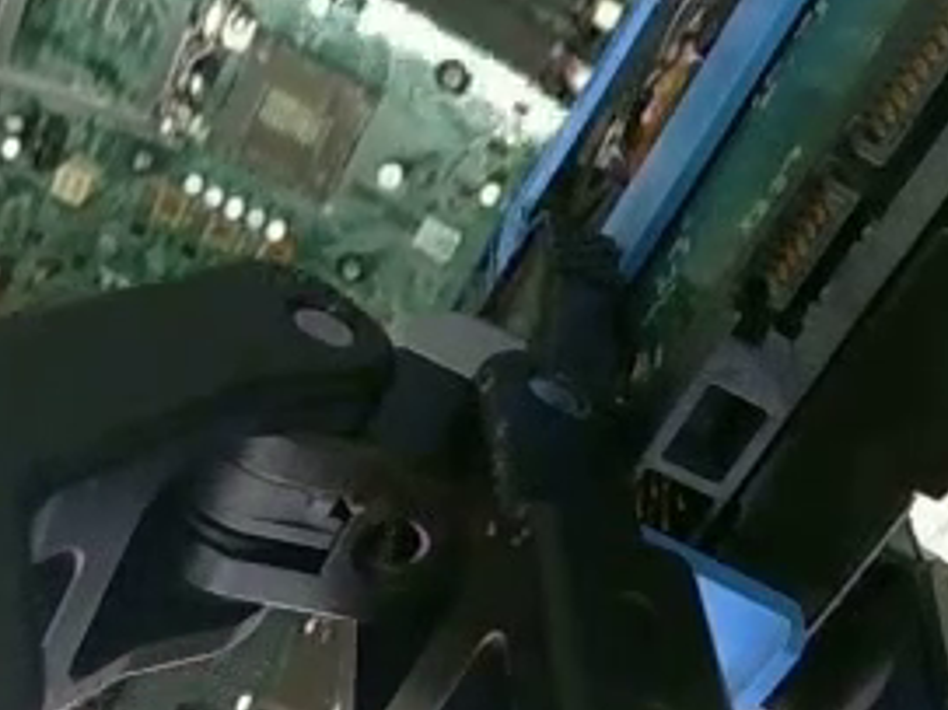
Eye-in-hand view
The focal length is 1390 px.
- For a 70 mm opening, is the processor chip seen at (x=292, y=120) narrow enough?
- Yes.
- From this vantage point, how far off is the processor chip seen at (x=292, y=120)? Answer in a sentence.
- The processor chip seen at (x=292, y=120) sits about 435 mm away.
